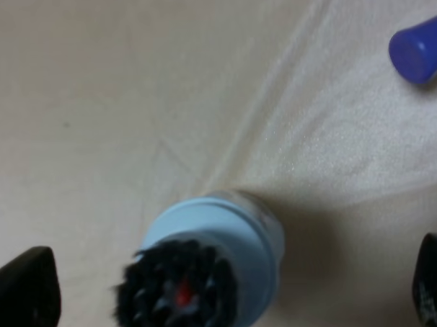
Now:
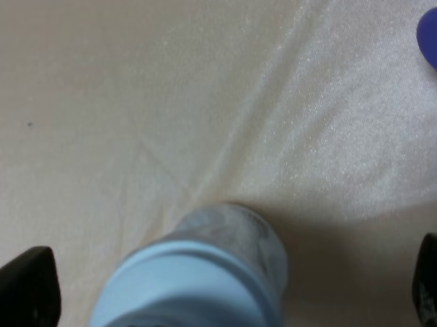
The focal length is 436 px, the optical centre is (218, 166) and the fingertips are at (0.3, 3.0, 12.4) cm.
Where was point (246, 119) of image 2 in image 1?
[250, 121]
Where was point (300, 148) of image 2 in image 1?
[296, 145]
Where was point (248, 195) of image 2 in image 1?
[252, 185]
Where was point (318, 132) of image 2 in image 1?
[311, 132]
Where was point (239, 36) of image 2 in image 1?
[245, 51]
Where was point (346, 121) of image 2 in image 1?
[335, 123]
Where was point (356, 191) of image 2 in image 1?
[343, 182]
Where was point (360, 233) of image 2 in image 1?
[346, 217]
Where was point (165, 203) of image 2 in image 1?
[181, 191]
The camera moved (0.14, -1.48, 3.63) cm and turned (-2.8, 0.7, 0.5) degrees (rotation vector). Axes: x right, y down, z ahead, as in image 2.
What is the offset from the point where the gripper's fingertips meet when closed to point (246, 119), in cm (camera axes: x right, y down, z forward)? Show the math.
Match in image 1: (250, 121)
Lens distortion: small
With the camera's turn undone = (250, 121) rotated by (2.8, -0.7, -0.5) degrees = (244, 99)
Parallax in y = 99 - 119 = -20 px
Pixels from centre = 99 - 166 = -67 px
Depth = (focal length * move down - pixels from centre * move ahead) / parallax = (436 * (-1.48) - (-67) * 3.63) / (-20) = (-645.28 - (-243.21)) / (-20) = -402.07 / (-20) = 20.1 cm
Right of the camera = (x - centre x) * depth / focal length = (246 - 218) * 20.1 / 436 = 1.3 cm
Down from the camera = (y - centre y) * depth / focal length = (119 - 166) * 20.1 / 436 = -2.2 cm
Offset = (right, down, depth) - fingertips = (1.3, -2.2, 20.1) - (0.3, 3.0, 12.4) = (1.0, -5.2, 7.7) cm
Between the fingers? no
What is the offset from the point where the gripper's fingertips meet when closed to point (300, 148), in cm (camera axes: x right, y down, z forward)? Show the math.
Match in image 1: (296, 145)
Lens distortion: small
With the camera's turn undone = (296, 145) rotated by (2.8, -0.7, -0.5) degrees = (291, 123)
Parallax in y = 123 - 148 = -25 px
Pixels from centre = 123 - 166 = -43 px
Depth = (focal length * move down - pixels from centre * move ahead) / parallax = (436 * (-1.48) - (-43) * 3.63) / (-25) = (-645.28 - (-156.09)) / (-25) = -489.19 / (-25) = 19.6 cm
Right of the camera = (x - centre x) * depth / focal length = (300 - 218) * 19.6 / 436 = 3.7 cm
Down from the camera = (y - centre y) * depth / focal length = (148 - 166) * 19.6 / 436 = -0.8 cm
Offset = (right, down, depth) - fingertips = (3.7, -0.8, 19.6) - (0.3, 3.0, 12.4) = (3.4, -3.8, 7.2) cm
Between the fingers? no
